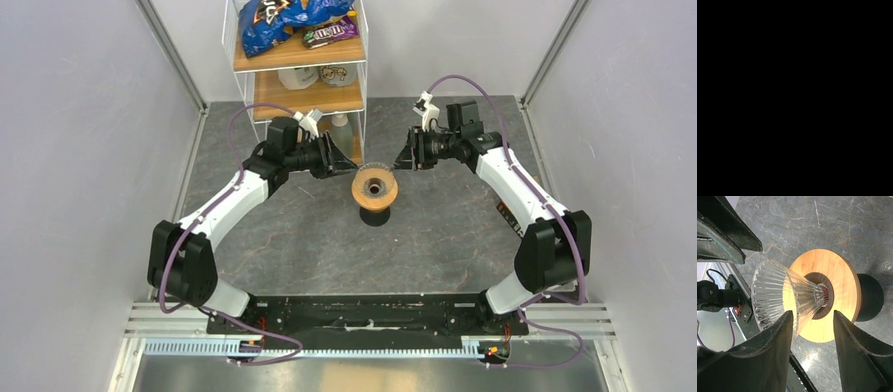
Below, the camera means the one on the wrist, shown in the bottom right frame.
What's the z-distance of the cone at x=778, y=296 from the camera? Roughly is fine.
about 8 inches
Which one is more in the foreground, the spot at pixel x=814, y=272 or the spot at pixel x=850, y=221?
the spot at pixel x=814, y=272
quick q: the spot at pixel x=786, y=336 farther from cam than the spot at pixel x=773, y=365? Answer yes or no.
yes
